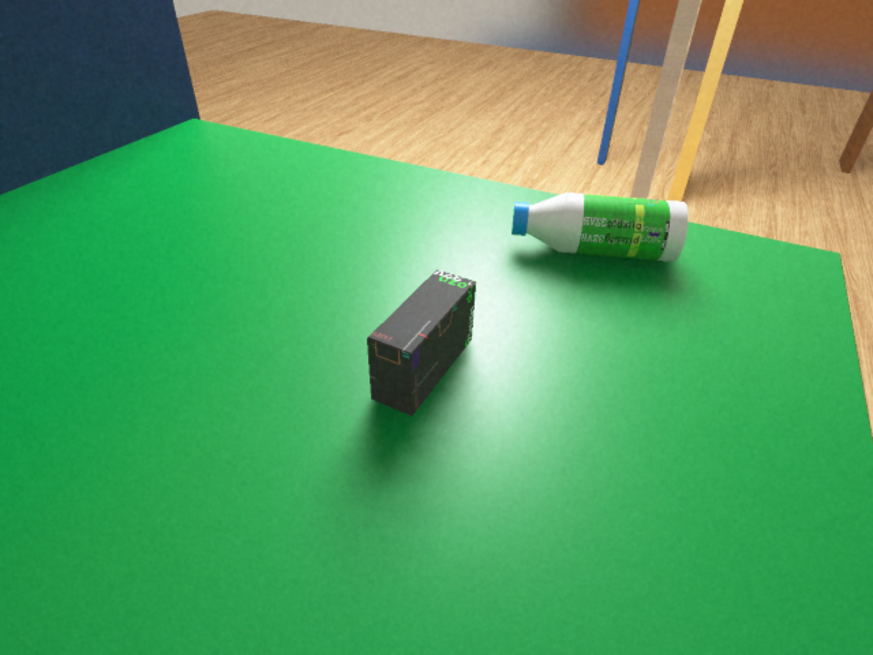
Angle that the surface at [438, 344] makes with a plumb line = 0 degrees
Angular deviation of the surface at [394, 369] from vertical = 0 degrees
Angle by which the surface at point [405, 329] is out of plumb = 90 degrees
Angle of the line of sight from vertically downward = 52 degrees
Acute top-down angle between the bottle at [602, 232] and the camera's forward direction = 83 degrees
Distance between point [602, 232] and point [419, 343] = 24 centimeters
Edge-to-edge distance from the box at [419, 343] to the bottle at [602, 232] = 13 centimeters
